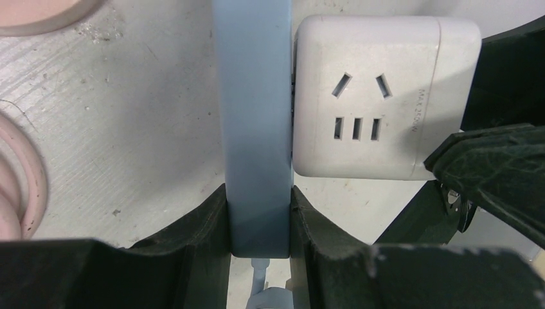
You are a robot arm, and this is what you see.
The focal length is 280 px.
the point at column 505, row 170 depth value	3 in
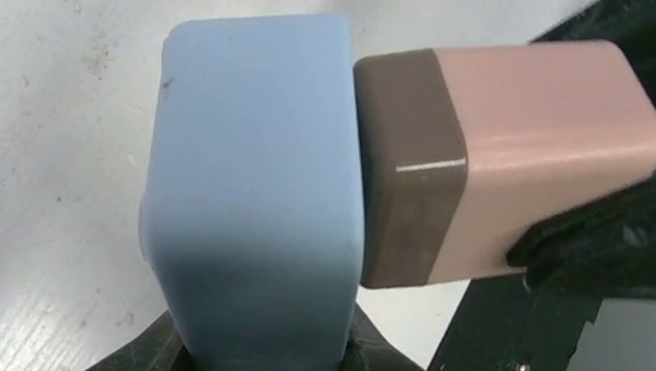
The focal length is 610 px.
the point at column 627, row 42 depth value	4 in
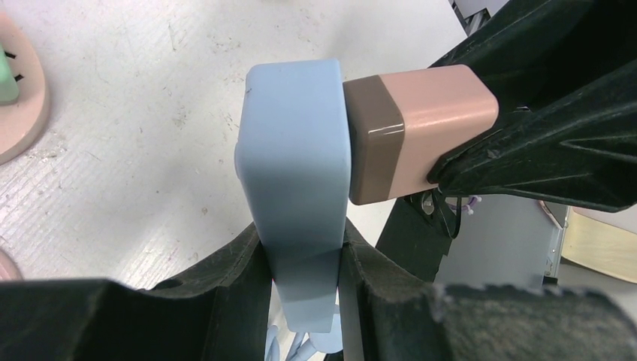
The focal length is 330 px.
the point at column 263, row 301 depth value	4 in
